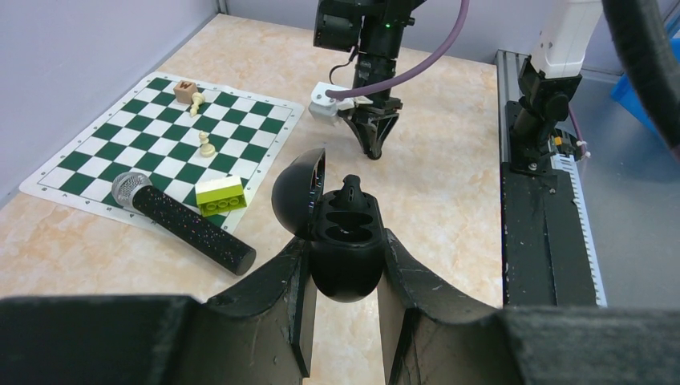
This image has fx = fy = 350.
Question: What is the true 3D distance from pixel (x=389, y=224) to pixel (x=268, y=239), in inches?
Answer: Just about 6.9 in.

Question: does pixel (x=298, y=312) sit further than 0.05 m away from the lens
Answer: yes

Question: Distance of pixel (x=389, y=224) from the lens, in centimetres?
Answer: I'd say 51.1 cm.

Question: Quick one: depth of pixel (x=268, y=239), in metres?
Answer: 0.483 m, roughly.

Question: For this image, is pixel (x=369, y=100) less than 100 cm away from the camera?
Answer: yes

